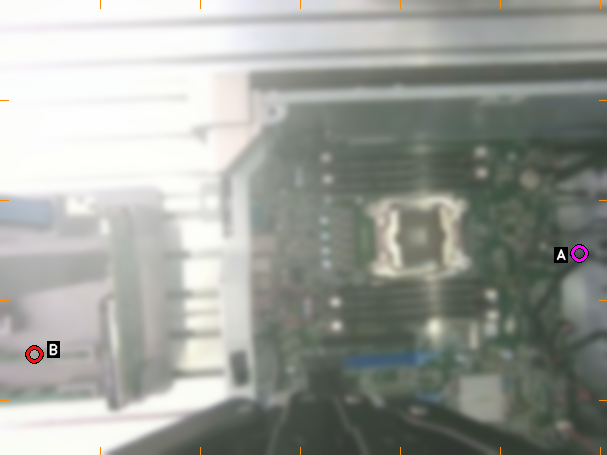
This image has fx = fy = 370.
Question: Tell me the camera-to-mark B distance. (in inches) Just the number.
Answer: 14.0

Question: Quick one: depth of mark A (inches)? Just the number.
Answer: 14.5

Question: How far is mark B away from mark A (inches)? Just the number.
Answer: 21.4

